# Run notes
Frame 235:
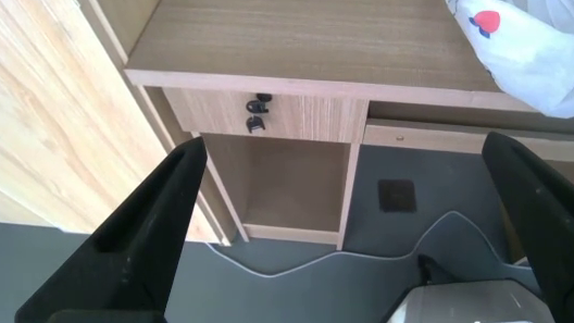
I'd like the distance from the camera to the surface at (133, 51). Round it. Around 49 cm.
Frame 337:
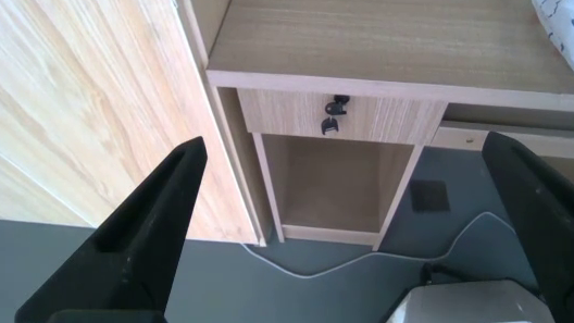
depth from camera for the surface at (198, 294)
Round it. Around 101 cm.
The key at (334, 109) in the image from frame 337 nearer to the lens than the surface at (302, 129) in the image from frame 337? Yes.
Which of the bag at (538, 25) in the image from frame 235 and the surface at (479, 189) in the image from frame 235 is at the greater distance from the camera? The surface at (479, 189) in the image from frame 235.
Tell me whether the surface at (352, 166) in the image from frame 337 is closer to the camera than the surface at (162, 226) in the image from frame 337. No.
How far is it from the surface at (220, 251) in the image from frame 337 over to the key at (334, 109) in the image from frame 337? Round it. Around 73 cm.
